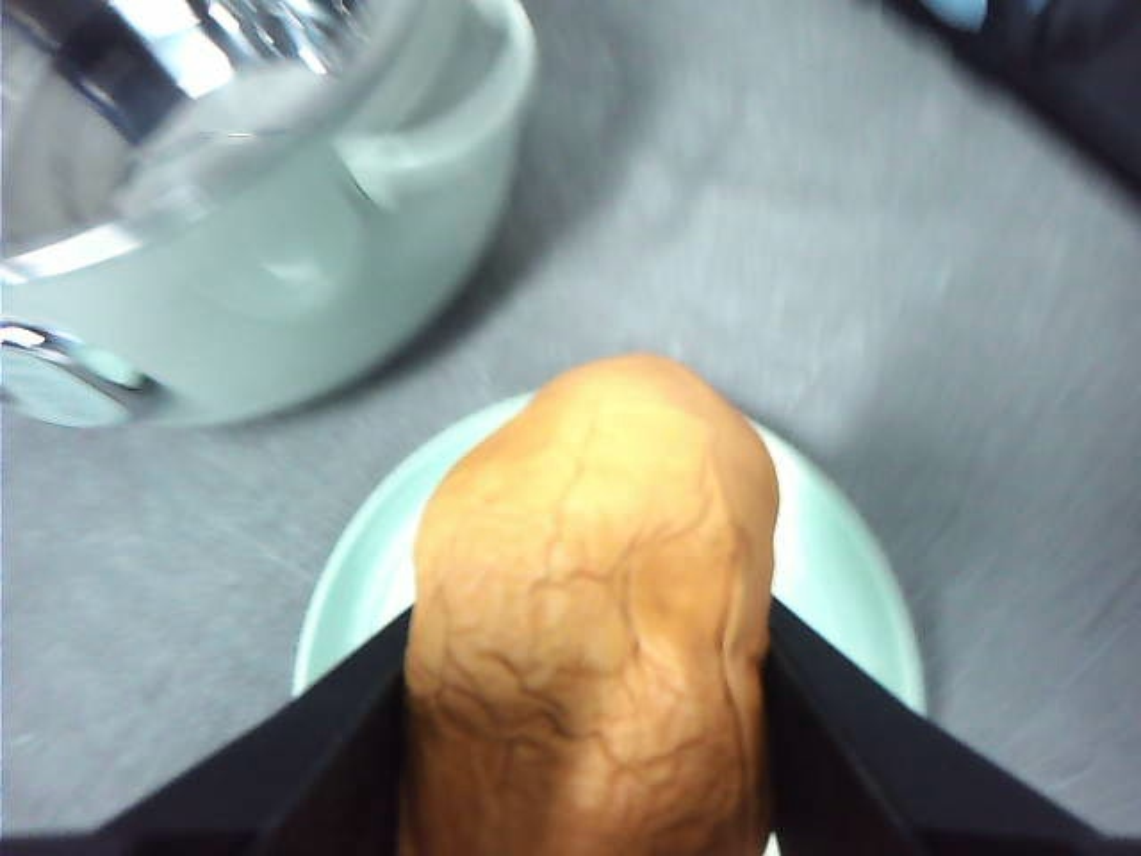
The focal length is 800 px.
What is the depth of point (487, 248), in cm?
34.8
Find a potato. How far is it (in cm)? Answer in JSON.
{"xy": [589, 642], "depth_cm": 9.3}
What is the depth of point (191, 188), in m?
0.21
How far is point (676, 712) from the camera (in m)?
0.09
